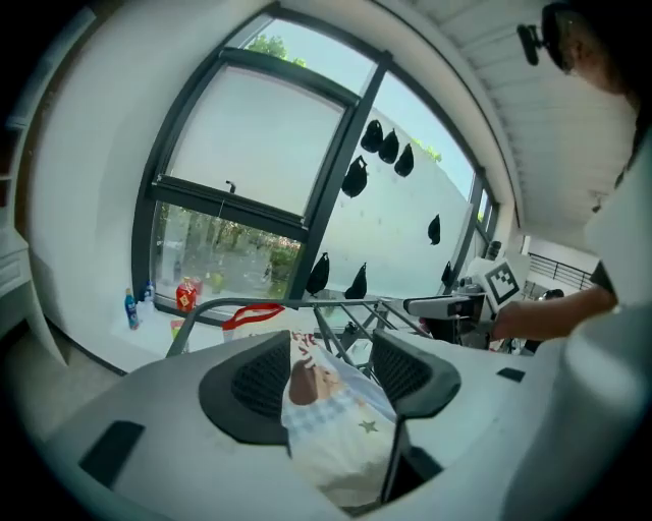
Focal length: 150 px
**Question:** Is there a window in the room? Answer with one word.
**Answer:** Yes

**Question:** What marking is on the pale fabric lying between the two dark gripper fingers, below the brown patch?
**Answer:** There is a small star on the fabric.

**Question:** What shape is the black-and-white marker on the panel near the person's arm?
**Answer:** The marker is square.

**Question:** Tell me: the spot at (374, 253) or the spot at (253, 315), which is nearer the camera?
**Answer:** the spot at (253, 315)

